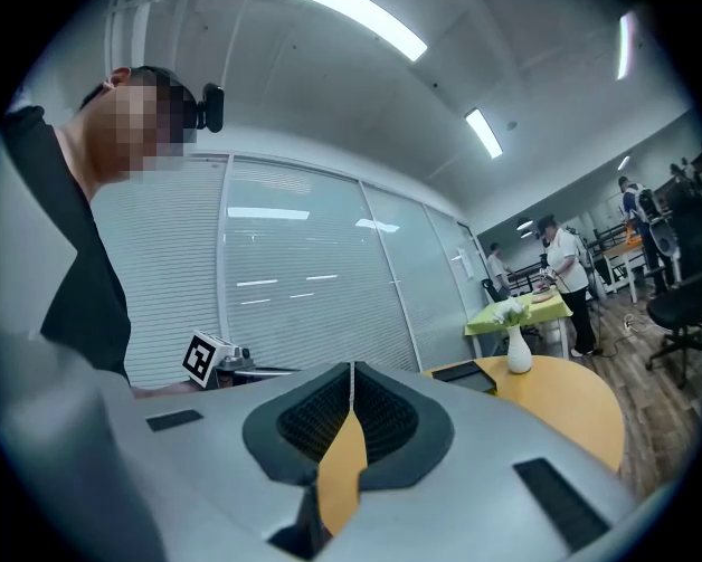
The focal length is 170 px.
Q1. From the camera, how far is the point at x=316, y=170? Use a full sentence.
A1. The depth of the point at x=316, y=170 is 1.25 m.

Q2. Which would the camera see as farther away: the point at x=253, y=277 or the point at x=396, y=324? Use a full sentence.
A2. Comparing the point at x=396, y=324 and the point at x=253, y=277, the more distant object is the point at x=396, y=324.

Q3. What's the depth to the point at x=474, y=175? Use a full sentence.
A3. The camera sees the point at x=474, y=175 at a depth of 3.00 m.

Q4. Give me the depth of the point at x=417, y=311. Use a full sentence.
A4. As far as I can tell, the point at x=417, y=311 is 1.30 m from the camera.

